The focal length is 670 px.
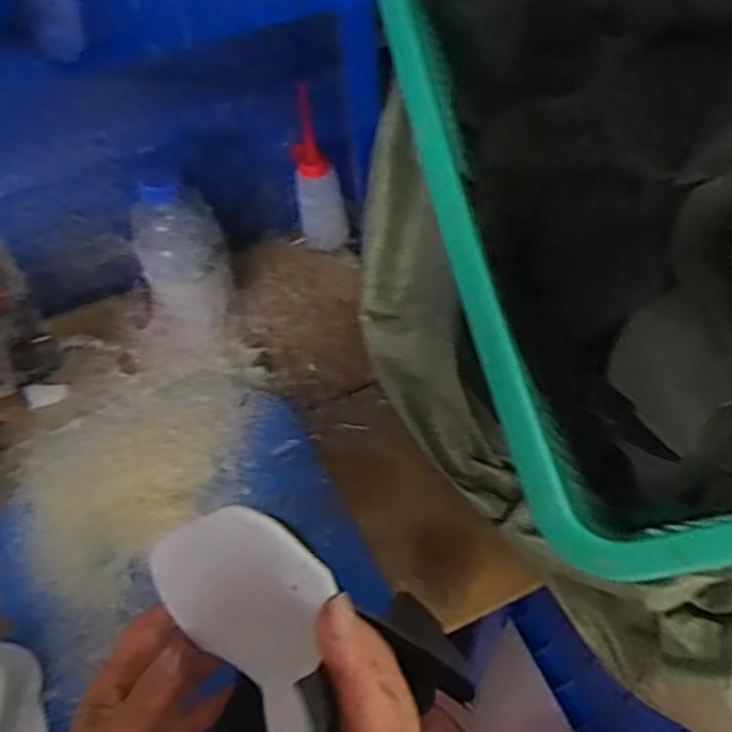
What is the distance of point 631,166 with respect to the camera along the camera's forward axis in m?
0.458

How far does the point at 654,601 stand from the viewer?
1.612ft

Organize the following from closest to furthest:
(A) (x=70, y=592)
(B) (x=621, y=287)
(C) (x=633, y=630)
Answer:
1. (B) (x=621, y=287)
2. (C) (x=633, y=630)
3. (A) (x=70, y=592)

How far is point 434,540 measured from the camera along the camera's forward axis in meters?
0.565

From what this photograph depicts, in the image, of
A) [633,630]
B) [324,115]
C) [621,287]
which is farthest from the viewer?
[324,115]

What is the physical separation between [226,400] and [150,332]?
13.5 centimetres

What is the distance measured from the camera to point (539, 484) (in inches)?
14.41

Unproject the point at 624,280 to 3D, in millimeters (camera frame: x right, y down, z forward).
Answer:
(172, -57, 445)

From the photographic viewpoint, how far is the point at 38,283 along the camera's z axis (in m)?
0.710

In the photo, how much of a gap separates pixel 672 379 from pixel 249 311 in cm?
45.3

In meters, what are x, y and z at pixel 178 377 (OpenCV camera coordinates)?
(-0.199, 0.012, 0.710)

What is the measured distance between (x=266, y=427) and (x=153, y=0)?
0.363 metres

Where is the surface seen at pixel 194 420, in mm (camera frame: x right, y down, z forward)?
(-168, 53, 655)

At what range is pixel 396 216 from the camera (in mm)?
612

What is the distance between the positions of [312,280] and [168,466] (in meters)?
0.264

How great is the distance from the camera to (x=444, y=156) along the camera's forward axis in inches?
17.58

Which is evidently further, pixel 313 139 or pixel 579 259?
pixel 313 139

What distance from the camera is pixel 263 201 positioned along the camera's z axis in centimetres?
77.8

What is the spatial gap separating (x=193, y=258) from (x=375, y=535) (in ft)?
1.059

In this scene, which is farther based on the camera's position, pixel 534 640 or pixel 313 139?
pixel 534 640

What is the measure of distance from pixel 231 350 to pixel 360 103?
28.4cm

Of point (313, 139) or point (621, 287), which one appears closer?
point (621, 287)

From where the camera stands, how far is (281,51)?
0.669m
